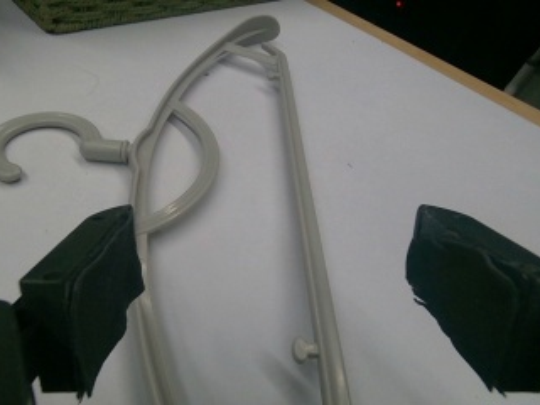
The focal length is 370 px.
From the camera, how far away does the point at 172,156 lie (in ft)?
0.76

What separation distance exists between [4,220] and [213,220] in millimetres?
106

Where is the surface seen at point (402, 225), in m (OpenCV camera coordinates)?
(0.082, 0.014, 0.235)

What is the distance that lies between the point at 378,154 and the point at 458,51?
1.54 meters

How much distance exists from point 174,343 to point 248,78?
0.24 meters

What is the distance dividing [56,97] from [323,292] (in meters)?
0.22

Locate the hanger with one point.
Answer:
[210, 161]

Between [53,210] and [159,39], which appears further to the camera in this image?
[159,39]

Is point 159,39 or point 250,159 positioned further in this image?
point 159,39

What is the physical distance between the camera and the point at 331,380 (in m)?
0.16

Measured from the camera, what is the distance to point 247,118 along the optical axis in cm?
27.7

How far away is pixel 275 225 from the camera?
0.21 meters

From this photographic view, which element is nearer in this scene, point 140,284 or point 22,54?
point 140,284

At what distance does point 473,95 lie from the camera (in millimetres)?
394

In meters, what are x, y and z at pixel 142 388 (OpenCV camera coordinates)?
(-0.050, 0.073, 0.139)

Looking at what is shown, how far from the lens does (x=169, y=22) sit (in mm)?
364

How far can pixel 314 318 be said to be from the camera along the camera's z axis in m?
0.17

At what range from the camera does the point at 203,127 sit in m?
0.26
